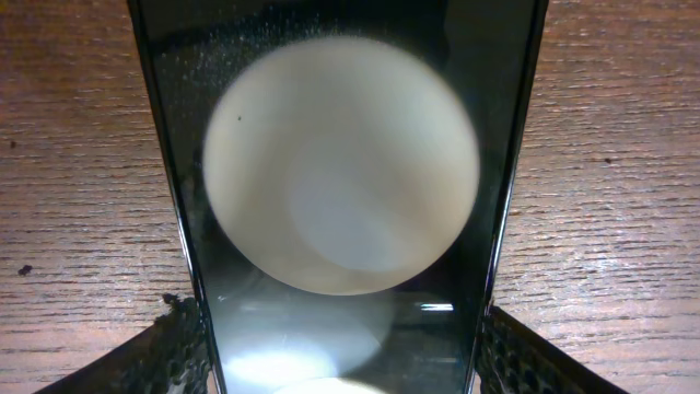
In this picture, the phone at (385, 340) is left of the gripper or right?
Right
